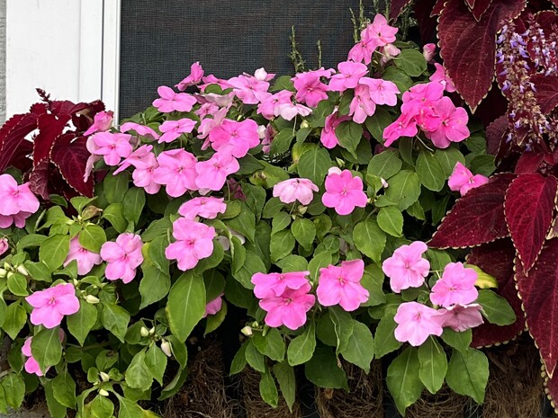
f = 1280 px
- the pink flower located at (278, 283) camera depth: 112.7cm
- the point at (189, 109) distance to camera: 125.3cm
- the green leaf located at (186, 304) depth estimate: 113.2cm
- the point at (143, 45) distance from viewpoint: 138.8cm
